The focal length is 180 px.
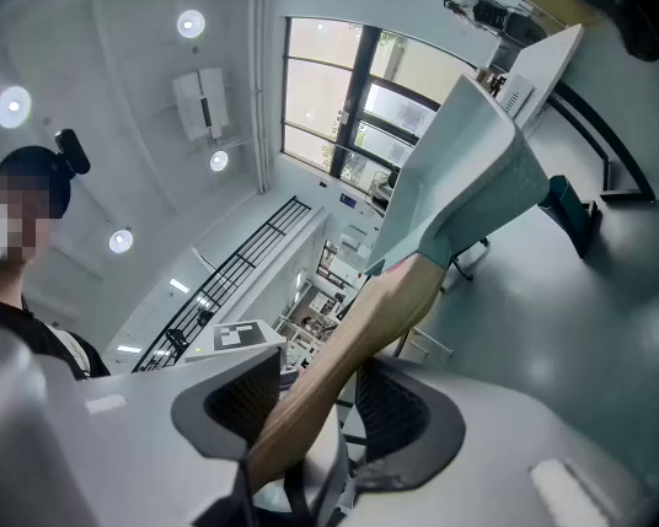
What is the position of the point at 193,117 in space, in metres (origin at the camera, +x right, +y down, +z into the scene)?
(-2.661, -2.921, 2.556)

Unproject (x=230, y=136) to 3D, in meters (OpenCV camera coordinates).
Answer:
(-2.587, -3.369, 3.957)

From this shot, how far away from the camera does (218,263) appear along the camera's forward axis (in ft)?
14.221

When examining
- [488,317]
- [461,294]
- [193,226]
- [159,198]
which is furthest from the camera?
[193,226]

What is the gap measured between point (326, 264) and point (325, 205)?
2.965 meters

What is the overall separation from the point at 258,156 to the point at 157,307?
5561 mm

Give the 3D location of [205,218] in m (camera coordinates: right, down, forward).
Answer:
(-3.575, -1.322, 4.666)

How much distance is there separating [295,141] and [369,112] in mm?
2216

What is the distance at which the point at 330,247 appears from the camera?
6.941 meters

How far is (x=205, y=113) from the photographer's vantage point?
236.9cm

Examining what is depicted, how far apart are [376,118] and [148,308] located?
7704 millimetres

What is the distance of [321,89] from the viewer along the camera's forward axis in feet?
9.970

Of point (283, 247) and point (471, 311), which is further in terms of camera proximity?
point (283, 247)

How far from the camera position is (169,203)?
3808 millimetres

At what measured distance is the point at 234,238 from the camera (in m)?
4.630

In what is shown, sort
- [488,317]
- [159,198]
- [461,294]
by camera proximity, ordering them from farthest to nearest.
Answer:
[159,198] > [461,294] > [488,317]

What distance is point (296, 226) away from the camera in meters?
4.981

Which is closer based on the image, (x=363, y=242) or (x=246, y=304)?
(x=246, y=304)

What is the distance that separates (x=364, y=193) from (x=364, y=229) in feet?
3.385

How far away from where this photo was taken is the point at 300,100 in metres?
3.409

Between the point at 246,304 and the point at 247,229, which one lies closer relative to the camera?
the point at 246,304

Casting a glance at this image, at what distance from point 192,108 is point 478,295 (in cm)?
512.1

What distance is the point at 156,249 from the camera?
3979mm
